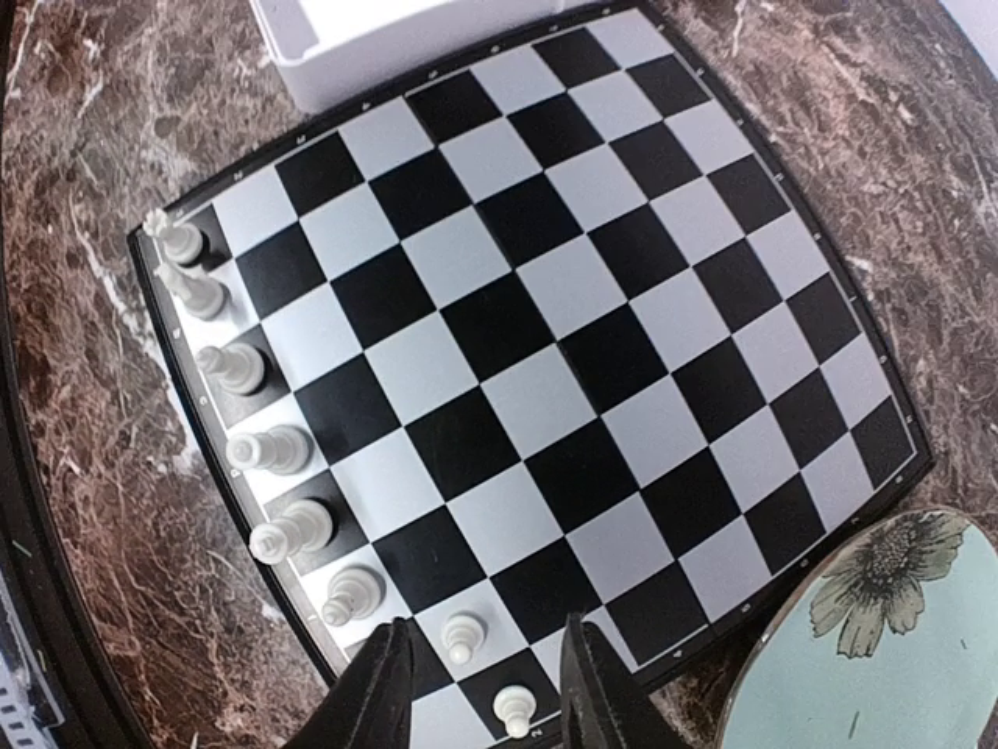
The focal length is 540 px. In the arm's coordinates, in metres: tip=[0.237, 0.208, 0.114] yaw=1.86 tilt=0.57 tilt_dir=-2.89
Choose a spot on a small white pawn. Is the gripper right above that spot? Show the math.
Small white pawn: at (283, 448)
Where the gripper would land: (481, 553)
Gap right in the picture ≈ -0.069 m
Gap up in the picture ≈ 0.037 m
Picture right, in the arm's axes = (cos(yaw), sin(yaw)) = (cos(1.86), sin(1.86)) = (-0.285, 0.958)
Picture up, in the arm's axes = (-sin(yaw), cos(yaw)) = (-0.958, -0.285)
Move = gap right · picture right + gap up · picture up = -0.069 · (-0.285, 0.958) + 0.037 · (-0.958, -0.285) = (-0.016, -0.077) m
New position = tip + move = (0.237, 0.208) + (-0.016, -0.077) = (0.221, 0.131) m
Distance to move = √((-0.016)² + (-0.077)²) = 0.079 m
Lined up (within 0.02 m)? 0.079 ≥ 0.02, so no
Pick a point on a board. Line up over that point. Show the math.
Board: at (559, 323)
Where the gripper would land: (481, 553)
Gap right in the picture ≈ 0.030 m
Gap up in the picture ≈ 0.083 m
Picture right, in the arm's axes = (cos(yaw), sin(yaw)) = (cos(1.86), sin(1.86)) = (-0.285, 0.958)
Picture up, in the arm's axes = (-sin(yaw), cos(yaw)) = (-0.958, -0.285)
Move = gap right · picture right + gap up · picture up = 0.030 · (-0.285, 0.958) + 0.083 · (-0.958, -0.285) = (-0.088, 0.005) m
New position = tip + move = (0.237, 0.208) + (-0.088, 0.005) = (0.149, 0.213) m
Distance to move = √((-0.088)² + 0.005²) = 0.088 m
Lined up already (within 0.02 m)? 0.088 ≥ 0.02, so no
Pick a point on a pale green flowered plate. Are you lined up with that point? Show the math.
Pale green flowered plate: at (878, 656)
Where the gripper would land: (481, 553)
Gap right in the picture ≈ 0.192 m
Gap up in the picture ≈ -0.073 m
Picture right, in the arm's axes = (cos(yaw), sin(yaw)) = (cos(1.86), sin(1.86)) = (-0.285, 0.958)
Picture up, in the arm's axes = (-sin(yaw), cos(yaw)) = (-0.958, -0.285)
Move = gap right · picture right + gap up · picture up = 0.192 · (-0.285, 0.958) + (-0.073) · (-0.958, -0.285) = (0.015, 0.205) m
New position = tip + move = (0.237, 0.208) + (0.015, 0.205) = (0.252, 0.413) m
Distance to move = √(0.015² + 0.205²) = 0.206 m
Lined up (within 0.02 m)? 0.206 ≥ 0.02, so no
